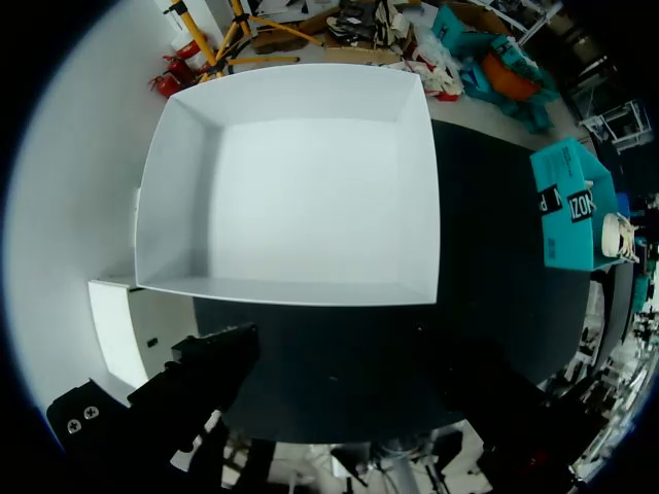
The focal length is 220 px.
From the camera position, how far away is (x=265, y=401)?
1.134 feet

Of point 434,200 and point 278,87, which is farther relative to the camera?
point 278,87

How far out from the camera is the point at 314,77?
0.754 ft

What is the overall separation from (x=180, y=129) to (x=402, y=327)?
20.51 inches

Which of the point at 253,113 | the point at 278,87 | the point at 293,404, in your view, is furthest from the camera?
the point at 293,404

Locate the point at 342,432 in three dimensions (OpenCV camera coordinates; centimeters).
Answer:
(1.4, 38.6, 34.9)

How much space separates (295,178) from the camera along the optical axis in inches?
13.38

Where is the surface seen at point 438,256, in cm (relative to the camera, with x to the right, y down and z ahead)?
(10.5, 0.4, 20.6)

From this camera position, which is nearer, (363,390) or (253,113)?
(253,113)

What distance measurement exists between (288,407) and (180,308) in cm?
98.9

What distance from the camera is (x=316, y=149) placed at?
339mm

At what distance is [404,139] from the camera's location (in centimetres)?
30.1

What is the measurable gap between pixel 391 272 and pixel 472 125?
1436 millimetres

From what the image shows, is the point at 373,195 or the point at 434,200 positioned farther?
the point at 373,195

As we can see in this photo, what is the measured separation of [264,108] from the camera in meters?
0.299

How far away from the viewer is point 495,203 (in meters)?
0.346

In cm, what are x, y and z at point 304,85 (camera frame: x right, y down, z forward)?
(-4.6, -24.5, 24.7)

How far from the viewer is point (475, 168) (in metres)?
0.345

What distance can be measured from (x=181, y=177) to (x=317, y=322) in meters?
0.346

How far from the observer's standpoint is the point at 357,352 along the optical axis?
34.6cm

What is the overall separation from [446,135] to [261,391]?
62.2 cm

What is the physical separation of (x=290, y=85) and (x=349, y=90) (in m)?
0.087

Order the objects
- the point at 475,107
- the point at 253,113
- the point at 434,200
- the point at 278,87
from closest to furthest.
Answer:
the point at 434,200 → the point at 278,87 → the point at 253,113 → the point at 475,107
